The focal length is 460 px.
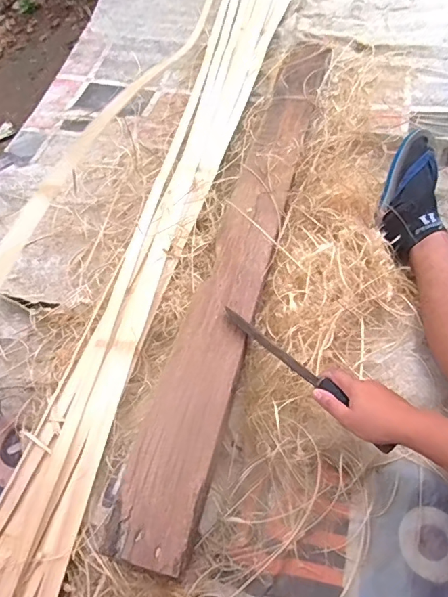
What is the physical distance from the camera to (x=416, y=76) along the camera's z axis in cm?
117.5

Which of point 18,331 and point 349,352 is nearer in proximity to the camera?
point 349,352

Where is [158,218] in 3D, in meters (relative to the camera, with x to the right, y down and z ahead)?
(-0.138, -0.166, 0.954)

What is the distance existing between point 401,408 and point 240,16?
121.4cm

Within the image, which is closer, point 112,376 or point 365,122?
point 112,376

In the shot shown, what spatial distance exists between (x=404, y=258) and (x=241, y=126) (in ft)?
1.715

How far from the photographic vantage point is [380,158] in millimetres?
1023

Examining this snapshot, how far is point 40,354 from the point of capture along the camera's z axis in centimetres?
83.7

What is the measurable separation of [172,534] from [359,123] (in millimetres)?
945

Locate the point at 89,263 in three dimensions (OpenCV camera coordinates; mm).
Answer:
(-274, -71, 933)

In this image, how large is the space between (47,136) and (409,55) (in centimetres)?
97.8

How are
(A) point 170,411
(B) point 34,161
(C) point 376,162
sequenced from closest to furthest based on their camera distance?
1. (A) point 170,411
2. (C) point 376,162
3. (B) point 34,161

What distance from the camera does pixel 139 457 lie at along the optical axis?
589 millimetres

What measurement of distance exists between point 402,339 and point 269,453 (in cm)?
31.8

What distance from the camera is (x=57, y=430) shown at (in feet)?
2.369

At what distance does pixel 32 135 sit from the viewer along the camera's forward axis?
119.9 cm

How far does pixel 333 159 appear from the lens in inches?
36.77

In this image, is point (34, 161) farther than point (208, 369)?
Yes

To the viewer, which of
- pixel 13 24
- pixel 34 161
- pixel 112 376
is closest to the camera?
pixel 112 376

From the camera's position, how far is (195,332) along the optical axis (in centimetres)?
70.5

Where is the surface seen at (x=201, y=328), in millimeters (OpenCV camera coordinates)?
(-35, 47, 708)

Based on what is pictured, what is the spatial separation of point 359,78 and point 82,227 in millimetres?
795

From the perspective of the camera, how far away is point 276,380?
70.7 centimetres
